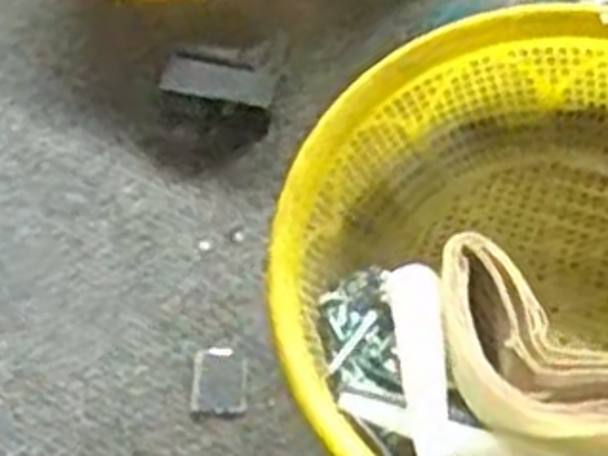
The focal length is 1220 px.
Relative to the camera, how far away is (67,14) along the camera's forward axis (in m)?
0.56

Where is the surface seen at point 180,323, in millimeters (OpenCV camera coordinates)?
(-49, 38, 485)

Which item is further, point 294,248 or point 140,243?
point 140,243

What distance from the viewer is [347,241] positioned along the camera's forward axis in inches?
18.85

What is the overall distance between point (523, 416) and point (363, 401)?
0.05 m

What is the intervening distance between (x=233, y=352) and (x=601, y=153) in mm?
162

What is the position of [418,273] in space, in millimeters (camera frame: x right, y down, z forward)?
(41, 16, 452)

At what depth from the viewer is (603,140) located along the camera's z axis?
485 millimetres

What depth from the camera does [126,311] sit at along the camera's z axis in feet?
1.59

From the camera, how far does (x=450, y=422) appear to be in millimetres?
419

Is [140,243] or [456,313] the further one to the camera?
[140,243]

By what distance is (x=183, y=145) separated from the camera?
0.52 meters

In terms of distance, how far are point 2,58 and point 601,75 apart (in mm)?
261

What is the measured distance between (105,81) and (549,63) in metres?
0.19

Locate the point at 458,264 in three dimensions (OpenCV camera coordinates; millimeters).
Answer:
(55, 13, 449)

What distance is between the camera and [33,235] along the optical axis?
19.81 inches

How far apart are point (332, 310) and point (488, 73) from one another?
10.9cm

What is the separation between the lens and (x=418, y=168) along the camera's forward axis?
49.4cm

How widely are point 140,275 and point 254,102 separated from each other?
0.09m

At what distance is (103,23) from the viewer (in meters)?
0.56
